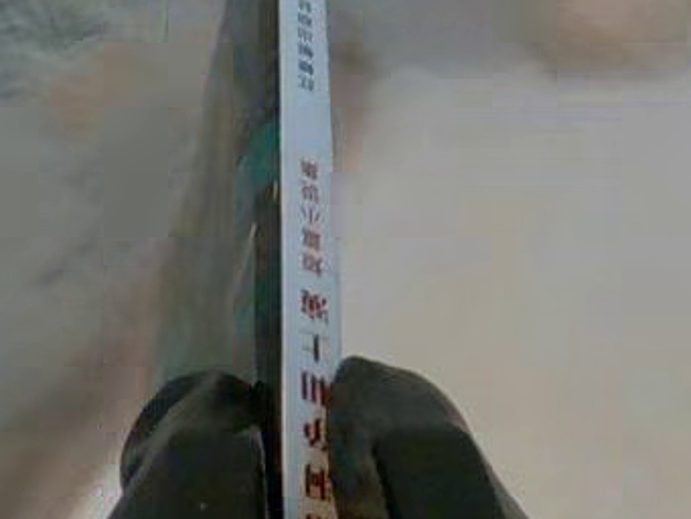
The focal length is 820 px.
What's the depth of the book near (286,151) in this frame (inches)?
That's 4.3 inches.

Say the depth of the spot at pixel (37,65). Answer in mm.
Depth: 604 millimetres.

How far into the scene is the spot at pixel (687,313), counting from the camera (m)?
Depth: 0.461 metres.

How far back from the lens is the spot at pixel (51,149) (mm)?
Maybe 590 millimetres.

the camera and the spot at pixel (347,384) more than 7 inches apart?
no

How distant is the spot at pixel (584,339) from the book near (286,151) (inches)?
They're about 15.2 inches apart.

